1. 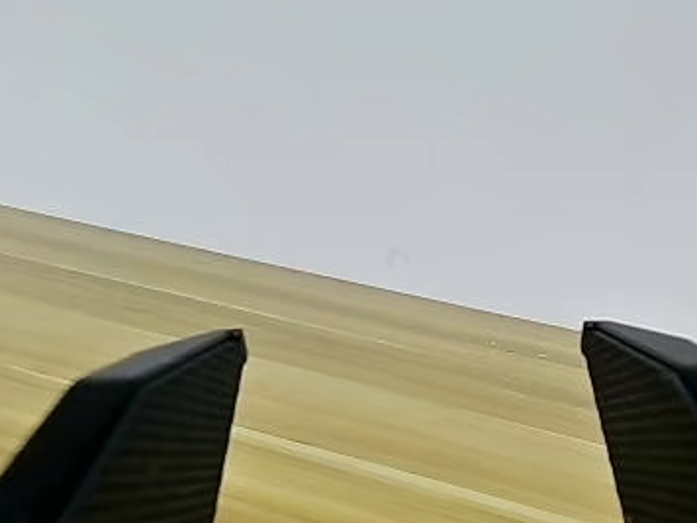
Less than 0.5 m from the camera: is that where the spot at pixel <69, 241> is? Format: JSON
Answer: {"estimate": false}
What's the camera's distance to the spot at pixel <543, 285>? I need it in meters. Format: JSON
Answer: {"estimate_m": 0.588}
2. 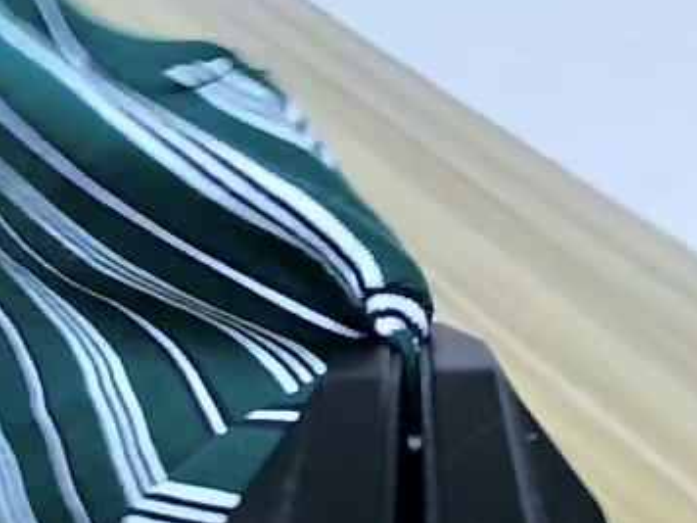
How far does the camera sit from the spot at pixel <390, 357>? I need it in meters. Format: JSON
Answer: {"estimate_m": 0.082}
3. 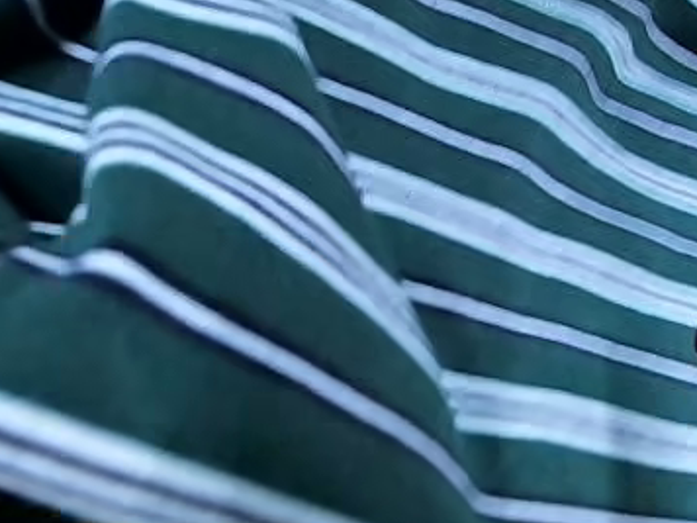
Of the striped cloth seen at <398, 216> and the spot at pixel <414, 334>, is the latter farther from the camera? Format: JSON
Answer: {"estimate": false}
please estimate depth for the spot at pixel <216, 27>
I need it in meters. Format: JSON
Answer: {"estimate_m": 0.100}
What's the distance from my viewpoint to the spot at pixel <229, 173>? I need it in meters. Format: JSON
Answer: {"estimate_m": 0.088}
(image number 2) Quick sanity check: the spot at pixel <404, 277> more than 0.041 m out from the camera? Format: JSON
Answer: {"estimate": true}
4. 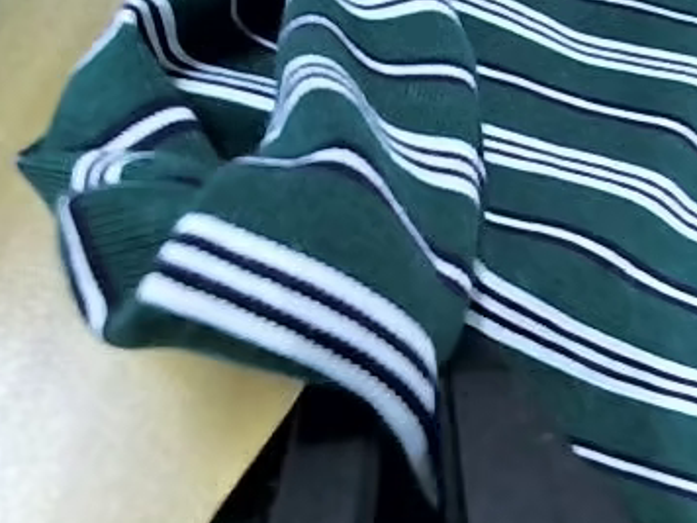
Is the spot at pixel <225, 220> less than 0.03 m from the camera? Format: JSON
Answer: {"estimate": false}
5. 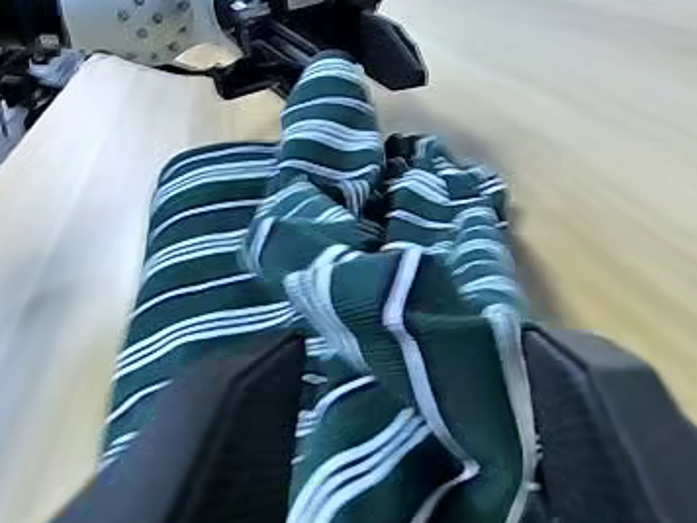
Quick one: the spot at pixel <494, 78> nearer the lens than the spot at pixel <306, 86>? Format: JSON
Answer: {"estimate": false}
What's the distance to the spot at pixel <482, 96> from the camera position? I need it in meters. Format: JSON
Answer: {"estimate_m": 0.366}
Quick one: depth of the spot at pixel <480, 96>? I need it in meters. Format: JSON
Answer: {"estimate_m": 0.367}
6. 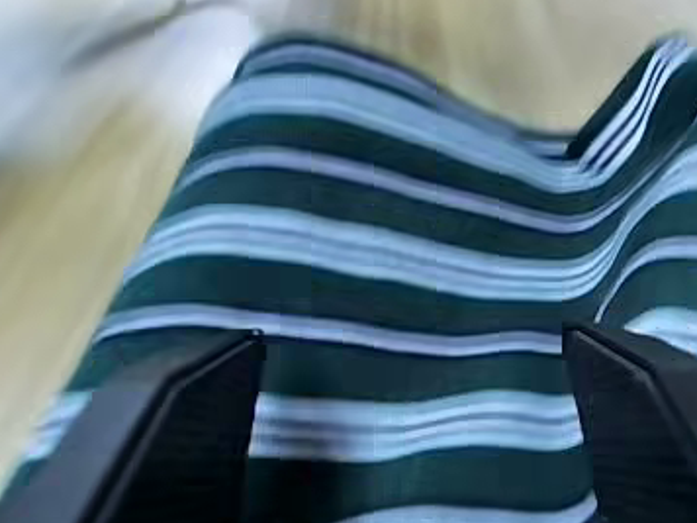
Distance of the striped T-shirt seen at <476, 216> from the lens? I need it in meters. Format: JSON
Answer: {"estimate_m": 0.163}
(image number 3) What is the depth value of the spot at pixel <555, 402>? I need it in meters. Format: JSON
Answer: {"estimate_m": 0.122}
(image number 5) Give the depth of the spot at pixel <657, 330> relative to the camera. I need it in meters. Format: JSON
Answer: {"estimate_m": 0.172}
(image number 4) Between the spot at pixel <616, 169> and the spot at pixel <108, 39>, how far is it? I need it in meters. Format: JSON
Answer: {"estimate_m": 0.113}
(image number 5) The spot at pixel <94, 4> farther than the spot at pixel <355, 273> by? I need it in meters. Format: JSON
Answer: {"estimate_m": 0.229}
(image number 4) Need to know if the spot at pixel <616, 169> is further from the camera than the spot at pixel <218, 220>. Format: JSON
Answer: {"estimate": true}
